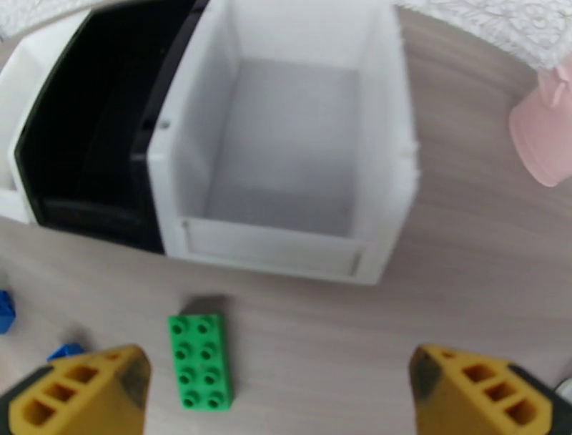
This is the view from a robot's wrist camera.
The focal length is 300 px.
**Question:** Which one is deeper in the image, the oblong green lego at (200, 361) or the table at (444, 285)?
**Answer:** The table.

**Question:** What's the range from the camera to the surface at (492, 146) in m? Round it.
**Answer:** Around 0.21 meters.

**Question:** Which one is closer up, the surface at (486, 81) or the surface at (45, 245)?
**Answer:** The surface at (45, 245).

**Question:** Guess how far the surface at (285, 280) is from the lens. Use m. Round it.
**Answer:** Around 0.19 meters.

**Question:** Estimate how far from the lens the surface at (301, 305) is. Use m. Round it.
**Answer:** Around 0.18 meters.

